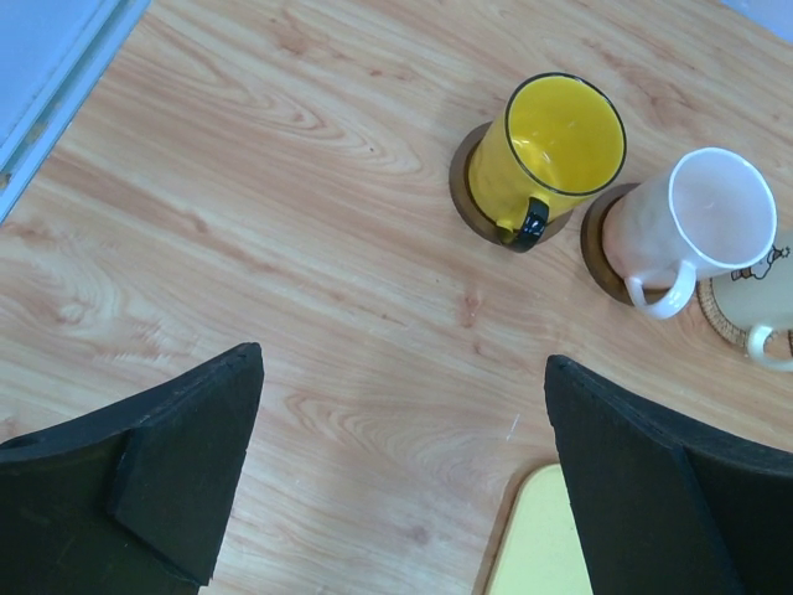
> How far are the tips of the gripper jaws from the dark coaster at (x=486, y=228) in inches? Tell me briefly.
Close to 10 inches.
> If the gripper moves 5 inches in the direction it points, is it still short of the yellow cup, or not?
yes
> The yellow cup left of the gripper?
no
